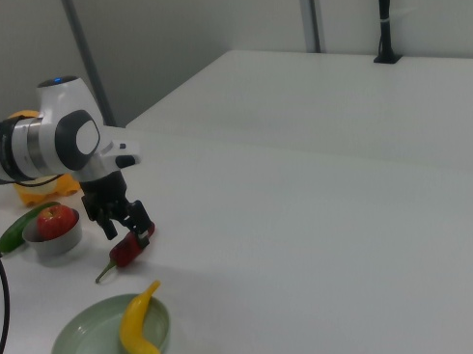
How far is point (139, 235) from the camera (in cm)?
112.0
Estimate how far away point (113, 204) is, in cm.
109.9
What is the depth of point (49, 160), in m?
0.916
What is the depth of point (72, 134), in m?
0.922
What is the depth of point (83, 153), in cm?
94.0
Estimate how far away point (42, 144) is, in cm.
90.8
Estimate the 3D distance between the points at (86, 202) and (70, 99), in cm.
25.4
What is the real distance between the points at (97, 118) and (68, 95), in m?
0.070
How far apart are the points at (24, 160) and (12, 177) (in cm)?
4.8
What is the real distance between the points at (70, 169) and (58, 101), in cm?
11.3
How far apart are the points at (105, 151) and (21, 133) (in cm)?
15.4
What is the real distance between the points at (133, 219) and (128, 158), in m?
0.116
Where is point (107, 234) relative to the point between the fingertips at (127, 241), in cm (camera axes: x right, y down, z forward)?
-4.3, -1.3, 0.9
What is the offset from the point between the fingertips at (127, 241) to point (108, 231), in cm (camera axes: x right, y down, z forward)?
-4.2, -2.0, 1.0
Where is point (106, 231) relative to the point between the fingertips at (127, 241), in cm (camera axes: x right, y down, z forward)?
-4.4, -2.1, 0.6
